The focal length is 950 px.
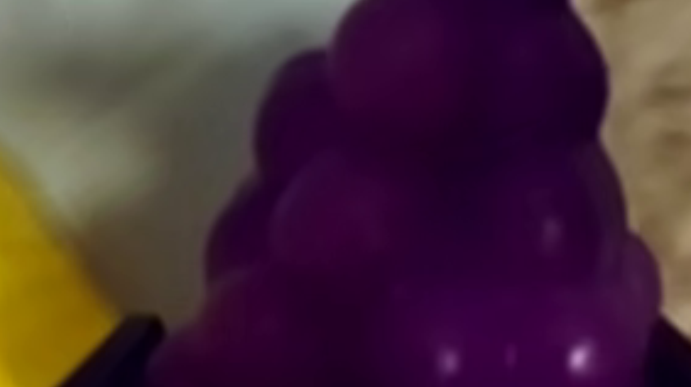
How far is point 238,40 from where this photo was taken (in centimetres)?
35.7

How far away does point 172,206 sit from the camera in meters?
0.37

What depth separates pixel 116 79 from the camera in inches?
14.58

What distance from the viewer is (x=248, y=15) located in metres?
0.35

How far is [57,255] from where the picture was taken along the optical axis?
13.15 inches

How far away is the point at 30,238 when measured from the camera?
0.32m

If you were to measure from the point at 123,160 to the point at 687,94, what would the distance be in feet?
0.72

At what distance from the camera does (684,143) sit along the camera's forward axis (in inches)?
12.76

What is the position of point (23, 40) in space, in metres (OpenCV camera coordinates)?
(-0.135, -0.062, 0.377)

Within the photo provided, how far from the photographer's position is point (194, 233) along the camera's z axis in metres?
0.37

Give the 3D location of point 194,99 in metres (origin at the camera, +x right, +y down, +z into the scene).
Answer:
(-0.058, -0.036, 0.365)

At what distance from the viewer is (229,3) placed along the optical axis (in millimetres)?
356

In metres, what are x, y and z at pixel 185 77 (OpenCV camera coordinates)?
(-0.062, -0.045, 0.364)

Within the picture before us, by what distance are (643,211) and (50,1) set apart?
0.25 m
